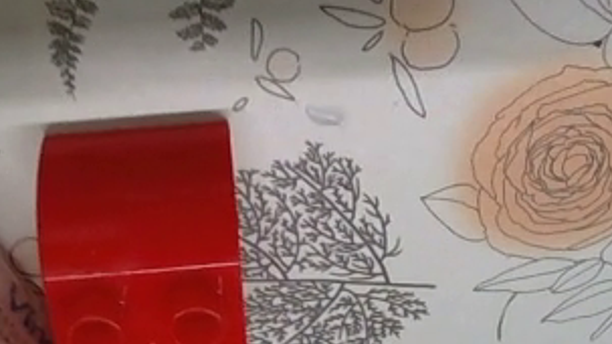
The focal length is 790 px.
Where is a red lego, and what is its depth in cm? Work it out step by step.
Position in the image: (144, 268)
Endpoints: (43, 282), (238, 266)
Apparent size = √((238 − 43)² + (282 − 266)²) = 196 px
Real size ≈ 3.1 cm
Distance from the camera = focal length × real size ÷ apparent size = 790 × 3.1 ÷ 196 = 12.5 cm
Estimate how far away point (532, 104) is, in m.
0.14
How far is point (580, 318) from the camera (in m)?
0.16
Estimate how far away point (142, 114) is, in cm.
13.2
